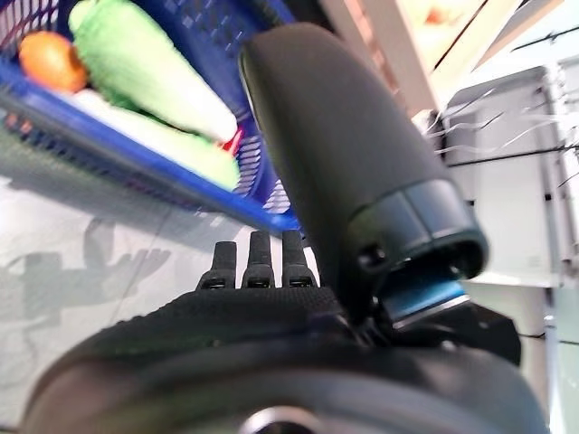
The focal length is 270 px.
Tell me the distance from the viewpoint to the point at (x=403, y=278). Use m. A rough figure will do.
~0.06 metres

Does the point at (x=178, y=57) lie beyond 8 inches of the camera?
Yes

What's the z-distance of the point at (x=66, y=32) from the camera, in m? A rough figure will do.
~0.38 metres

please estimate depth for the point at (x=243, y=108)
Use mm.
~536 millimetres

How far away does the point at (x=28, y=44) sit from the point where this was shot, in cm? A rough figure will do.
~35 centimetres

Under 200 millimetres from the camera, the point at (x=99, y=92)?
No

